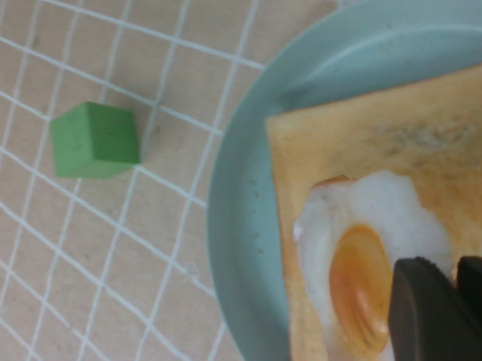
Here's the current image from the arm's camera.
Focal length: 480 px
Prompt: will need to grip the green cube at (x=94, y=132), how wide is it
In millimetres, please. Roughly is fine.
Response: 49 mm.

Prompt: In this picture, how far from the camera is the fried egg at (x=364, y=227)? In millimetres, please. Roughly is fine.
Response: 141 mm.

